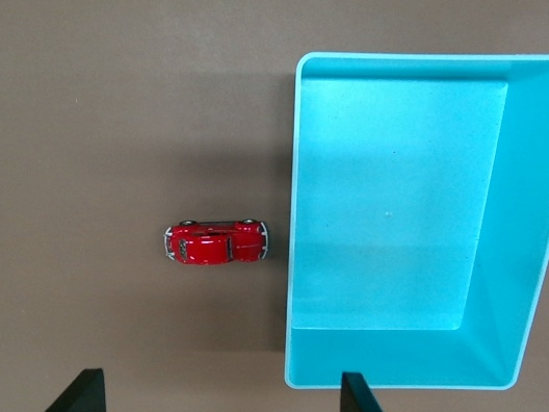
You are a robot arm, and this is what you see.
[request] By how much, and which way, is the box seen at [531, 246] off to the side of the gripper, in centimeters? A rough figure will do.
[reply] Right by 28 centimeters
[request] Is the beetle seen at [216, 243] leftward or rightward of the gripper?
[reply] Left
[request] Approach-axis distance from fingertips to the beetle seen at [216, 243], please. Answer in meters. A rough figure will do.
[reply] 0.27 meters
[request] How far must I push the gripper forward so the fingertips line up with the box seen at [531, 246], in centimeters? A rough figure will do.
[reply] 22 centimeters
